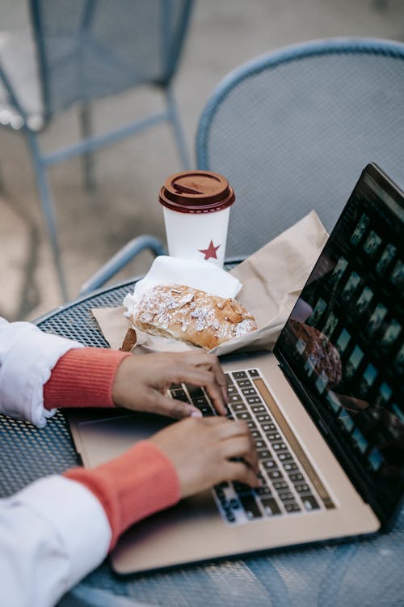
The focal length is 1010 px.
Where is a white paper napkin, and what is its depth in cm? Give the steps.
Pixel: (186, 277)
Opposite edges: (136, 283), (237, 278)
Size in pixels = √((237 − 136)² + (283 − 278)²) = 101 px
True size ≈ 12.8 cm
Distance = focal length × true size ÷ size in pixels = 1010 × 12.8 ÷ 101 = 128.0 cm
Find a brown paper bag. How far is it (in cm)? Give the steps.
Pixel: (256, 292)
Opposite edges: (112, 347), (326, 240)
Size in pixels = √((326 − 112)² + (347 − 240)²) = 239 px
True size ≈ 30.5 cm
Distance = focal length × true size ÷ size in pixels = 1010 × 30.5 ÷ 239 = 128.9 cm
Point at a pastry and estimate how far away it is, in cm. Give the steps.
Pixel: (191, 316)
Opposite edges: (133, 307), (256, 325)
Size in pixels = √((256 − 133)² + (325 − 307)²) = 124 px
True size ≈ 14.7 cm
Distance = focal length × true size ÷ size in pixels = 1010 × 14.7 ÷ 124 = 119.7 cm
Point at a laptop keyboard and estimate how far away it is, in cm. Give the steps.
Pixel: (271, 452)
Opposite edges: (226, 374), (291, 513)
Size in pixels = √((291 − 226)² + (513 − 374)²) = 153 px
True size ≈ 15.7 cm
Distance = focal length × true size ÷ size in pixels = 1010 × 15.7 ÷ 153 = 103.6 cm
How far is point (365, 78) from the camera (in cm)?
157.6
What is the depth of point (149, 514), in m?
0.964
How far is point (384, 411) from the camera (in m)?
1.006
